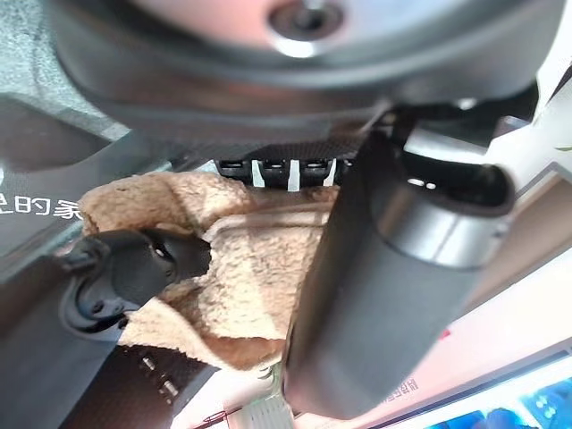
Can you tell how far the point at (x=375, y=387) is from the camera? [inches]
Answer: Approx. 2.9 inches.
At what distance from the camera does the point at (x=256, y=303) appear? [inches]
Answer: Approx. 5.3 inches.
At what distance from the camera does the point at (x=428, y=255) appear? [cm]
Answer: Approx. 4.8 centimeters.
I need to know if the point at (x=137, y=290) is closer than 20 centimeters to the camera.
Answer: Yep.
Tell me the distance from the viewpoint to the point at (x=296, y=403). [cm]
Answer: Approx. 9.8 centimeters.
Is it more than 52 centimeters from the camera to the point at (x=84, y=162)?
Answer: Nope.
